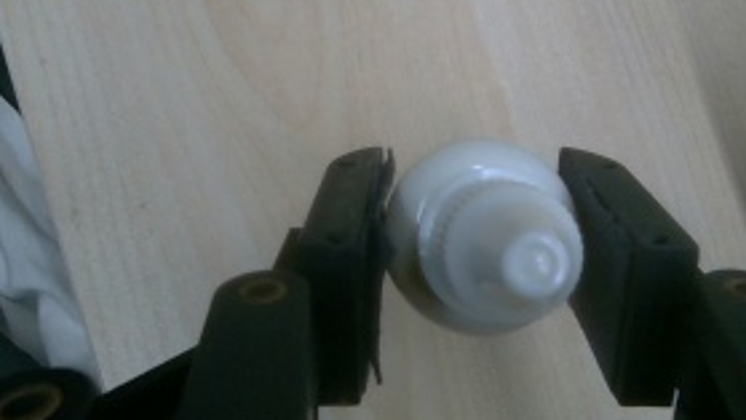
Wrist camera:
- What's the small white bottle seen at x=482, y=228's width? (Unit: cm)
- about 2.7 centimetres
